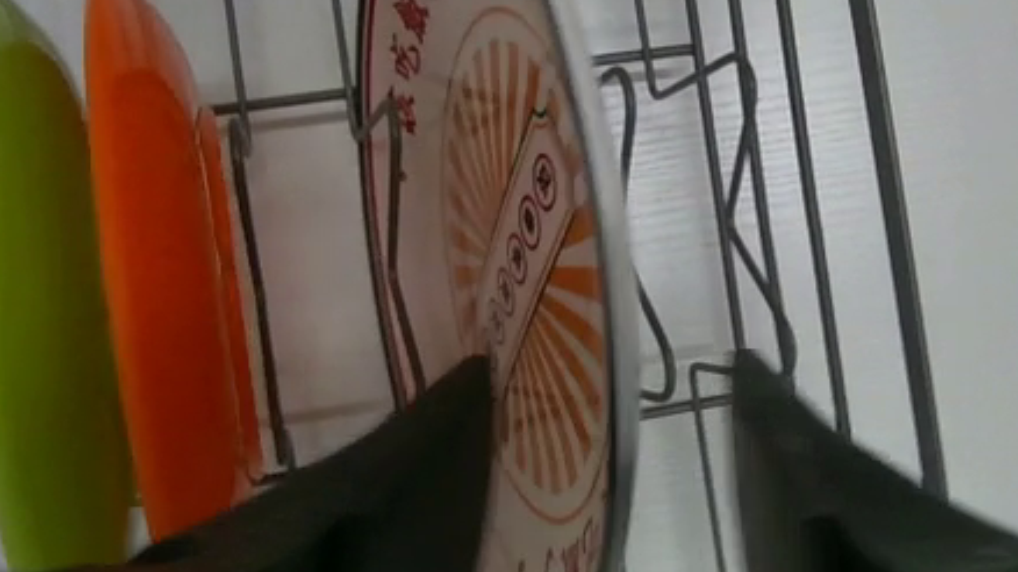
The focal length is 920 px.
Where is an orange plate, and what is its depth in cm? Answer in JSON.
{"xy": [166, 275], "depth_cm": 15.1}
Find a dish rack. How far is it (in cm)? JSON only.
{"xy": [682, 384], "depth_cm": 30.3}
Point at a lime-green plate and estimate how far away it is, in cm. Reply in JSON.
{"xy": [42, 380], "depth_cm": 15.1}
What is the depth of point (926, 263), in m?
0.316
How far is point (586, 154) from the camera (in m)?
0.142
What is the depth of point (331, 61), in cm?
29.1
